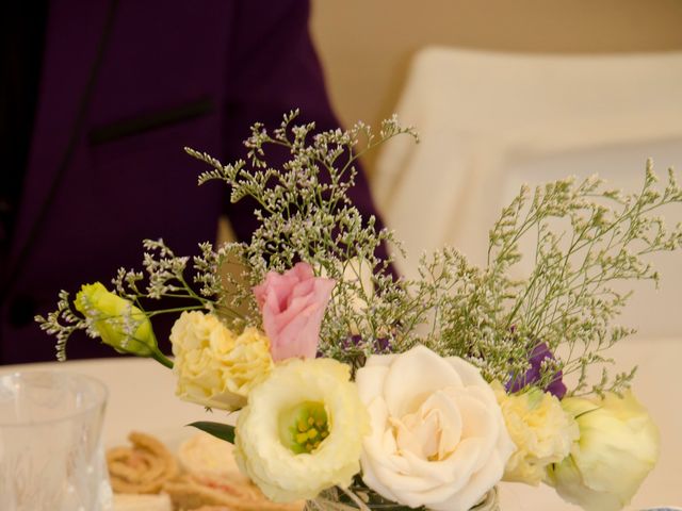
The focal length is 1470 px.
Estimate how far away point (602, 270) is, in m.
0.768
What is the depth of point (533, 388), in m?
0.754
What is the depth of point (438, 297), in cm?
77.4
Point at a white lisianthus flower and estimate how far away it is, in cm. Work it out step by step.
Pixel: (302, 430)
Endpoints: (269, 497), (336, 361)
Size in the image = sqrt((336 - 269)^2 + (497 - 361)^2) = 152 px
Real size: about 7.2 cm
Depth = focal length * real size / size in the image = 1470 * 7.2 / 152 = 69.6 cm
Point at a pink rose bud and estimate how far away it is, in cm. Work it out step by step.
Pixel: (293, 310)
Endpoints: (288, 358), (297, 263)
Size in the image = sqrt((297 - 288)^2 + (358 - 263)^2) = 95 px
Real size: about 4.7 cm
Depth = focal length * real size / size in the image = 1470 * 4.7 / 95 = 72.7 cm
